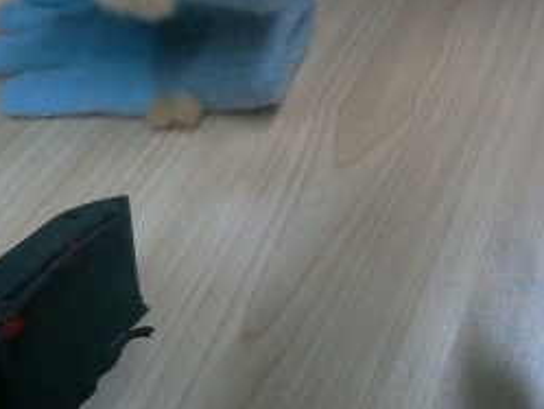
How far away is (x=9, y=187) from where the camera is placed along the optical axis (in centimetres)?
16.0

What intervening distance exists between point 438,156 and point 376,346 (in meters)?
0.063

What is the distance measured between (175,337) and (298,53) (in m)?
0.105

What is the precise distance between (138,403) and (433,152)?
0.109m

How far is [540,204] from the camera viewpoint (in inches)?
5.14

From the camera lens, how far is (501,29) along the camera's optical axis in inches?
6.81

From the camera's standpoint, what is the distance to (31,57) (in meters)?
0.184

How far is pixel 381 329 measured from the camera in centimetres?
11.8

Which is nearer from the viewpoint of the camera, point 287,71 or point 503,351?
point 503,351

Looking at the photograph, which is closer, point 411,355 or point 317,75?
point 411,355

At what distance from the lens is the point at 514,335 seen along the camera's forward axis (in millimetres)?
112

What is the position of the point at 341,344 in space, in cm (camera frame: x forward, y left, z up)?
(11.7, -1.8, -3.5)

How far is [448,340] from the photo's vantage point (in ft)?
0.373

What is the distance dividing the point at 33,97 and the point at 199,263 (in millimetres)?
93

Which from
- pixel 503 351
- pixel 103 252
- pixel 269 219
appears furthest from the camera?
pixel 269 219

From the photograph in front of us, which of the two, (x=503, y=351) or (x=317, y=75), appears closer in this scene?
(x=503, y=351)

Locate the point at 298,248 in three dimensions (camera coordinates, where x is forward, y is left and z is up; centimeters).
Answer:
(13.3, -0.8, -1.2)

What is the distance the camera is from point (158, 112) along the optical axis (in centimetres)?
16.2

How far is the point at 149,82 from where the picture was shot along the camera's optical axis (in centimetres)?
16.5

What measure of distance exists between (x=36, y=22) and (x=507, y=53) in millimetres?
181

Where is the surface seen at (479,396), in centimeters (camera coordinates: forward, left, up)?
(10.6, -4.8, -4.5)

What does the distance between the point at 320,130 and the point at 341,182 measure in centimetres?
2.3

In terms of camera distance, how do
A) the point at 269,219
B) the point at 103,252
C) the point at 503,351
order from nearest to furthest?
the point at 103,252 < the point at 503,351 < the point at 269,219
